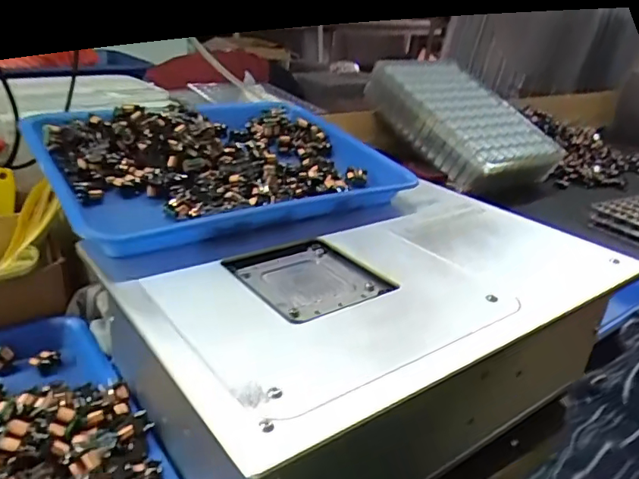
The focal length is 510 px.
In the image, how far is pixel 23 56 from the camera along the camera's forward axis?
913mm

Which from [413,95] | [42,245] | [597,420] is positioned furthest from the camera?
[413,95]

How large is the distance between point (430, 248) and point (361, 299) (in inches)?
4.15

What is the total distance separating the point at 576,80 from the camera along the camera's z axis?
4.901 feet

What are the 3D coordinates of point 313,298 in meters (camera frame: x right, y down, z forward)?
(-0.005, 0.041, 0.359)

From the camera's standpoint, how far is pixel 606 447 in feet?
0.83

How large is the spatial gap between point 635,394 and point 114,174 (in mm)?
409

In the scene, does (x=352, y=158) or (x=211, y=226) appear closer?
(x=211, y=226)

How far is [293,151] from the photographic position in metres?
0.57

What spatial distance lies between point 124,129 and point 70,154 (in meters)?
0.06

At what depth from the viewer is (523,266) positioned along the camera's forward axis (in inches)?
17.05

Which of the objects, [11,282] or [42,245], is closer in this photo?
[11,282]

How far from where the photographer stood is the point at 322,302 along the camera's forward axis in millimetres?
353

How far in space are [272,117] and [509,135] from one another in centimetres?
60.1

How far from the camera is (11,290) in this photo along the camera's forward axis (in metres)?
0.45

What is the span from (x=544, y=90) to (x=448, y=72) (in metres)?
0.45

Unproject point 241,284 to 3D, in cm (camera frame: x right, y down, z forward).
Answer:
(-5.5, 3.1, 35.6)

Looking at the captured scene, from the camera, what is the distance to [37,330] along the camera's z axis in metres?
0.46

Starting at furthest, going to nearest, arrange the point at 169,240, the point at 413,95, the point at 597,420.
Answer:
1. the point at 413,95
2. the point at 169,240
3. the point at 597,420

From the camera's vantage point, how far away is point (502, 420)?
1.344ft

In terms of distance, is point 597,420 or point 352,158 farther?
point 352,158

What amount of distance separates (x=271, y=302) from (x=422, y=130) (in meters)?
0.70

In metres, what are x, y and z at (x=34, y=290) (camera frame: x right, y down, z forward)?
(-0.267, 0.048, 0.463)
